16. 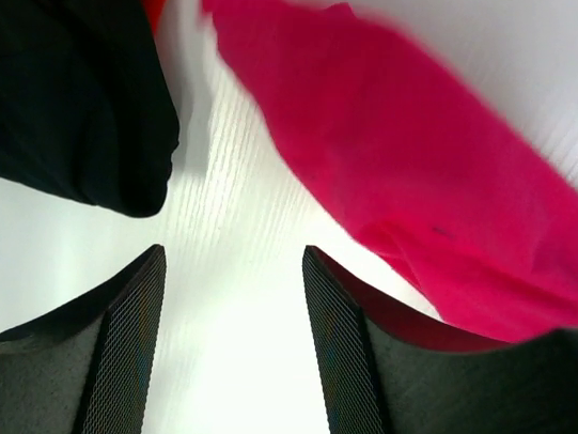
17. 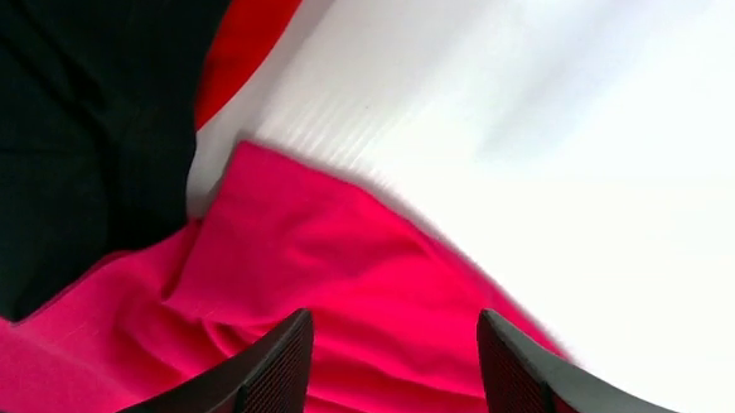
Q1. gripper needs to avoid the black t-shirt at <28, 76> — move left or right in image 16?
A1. right

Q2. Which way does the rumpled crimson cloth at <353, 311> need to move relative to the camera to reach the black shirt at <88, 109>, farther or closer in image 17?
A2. closer

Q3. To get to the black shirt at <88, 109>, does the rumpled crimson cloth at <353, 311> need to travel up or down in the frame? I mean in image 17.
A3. up

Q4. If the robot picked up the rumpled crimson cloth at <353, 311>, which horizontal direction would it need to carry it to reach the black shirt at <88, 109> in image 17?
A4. left

